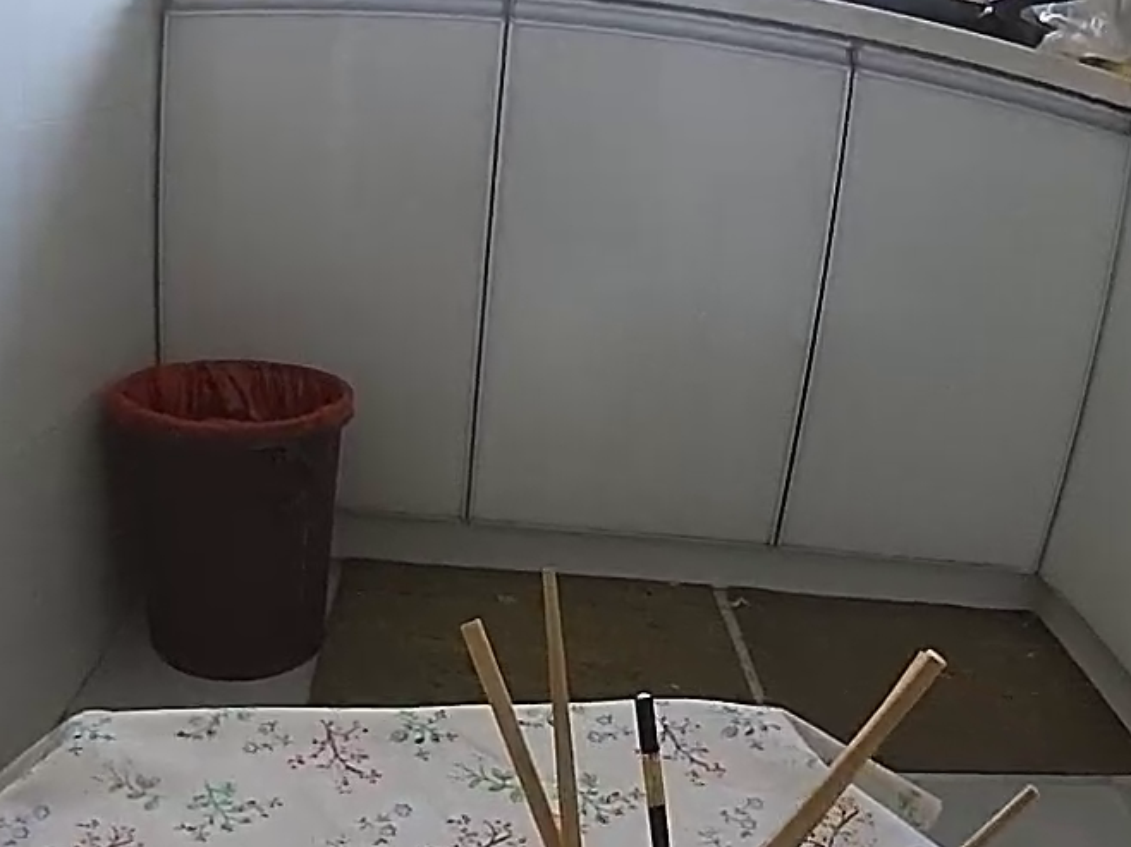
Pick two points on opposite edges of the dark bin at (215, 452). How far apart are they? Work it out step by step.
True size ~ 36.6 cm
Edges: (229, 361), (229, 679)
Size in the image = 679 - 361 = 318 px
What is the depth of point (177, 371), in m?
1.163
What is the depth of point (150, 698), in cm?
109.2
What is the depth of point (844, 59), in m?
1.060
